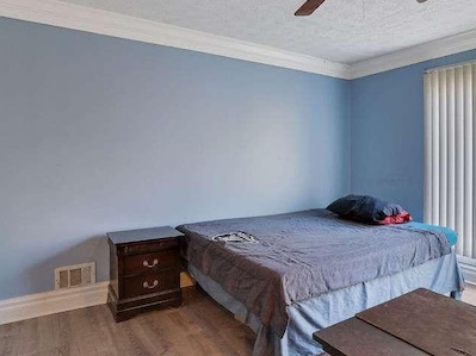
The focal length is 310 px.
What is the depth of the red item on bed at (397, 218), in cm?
296.9
